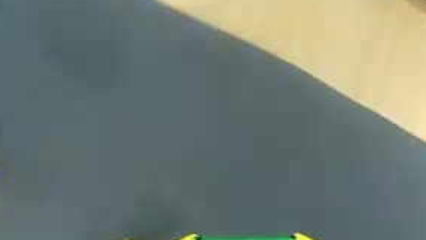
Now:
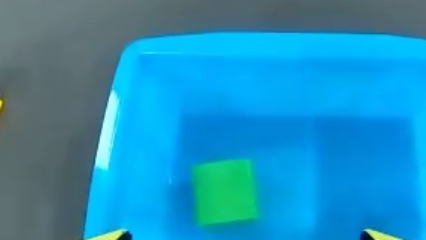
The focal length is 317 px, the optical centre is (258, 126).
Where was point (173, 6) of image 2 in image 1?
[387, 235]
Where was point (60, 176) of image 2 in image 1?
out of view
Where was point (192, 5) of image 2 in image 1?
out of view
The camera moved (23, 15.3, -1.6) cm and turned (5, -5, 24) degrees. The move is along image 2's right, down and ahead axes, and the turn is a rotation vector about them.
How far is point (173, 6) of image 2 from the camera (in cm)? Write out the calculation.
In image 1: (387, 235)
Lens distortion: too large to triangulate
Depth: about 23.8 cm
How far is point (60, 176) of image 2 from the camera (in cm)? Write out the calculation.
In image 1: out of view, so can't triangulate
Depth: about 19.2 cm
